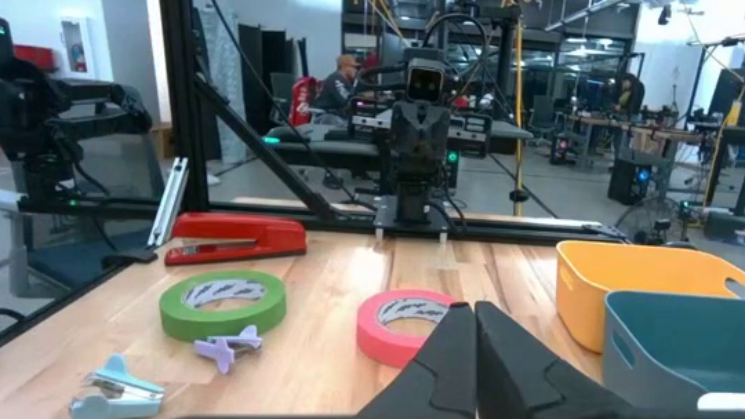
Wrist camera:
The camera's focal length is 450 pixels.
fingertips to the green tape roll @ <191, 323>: 15.3 inches
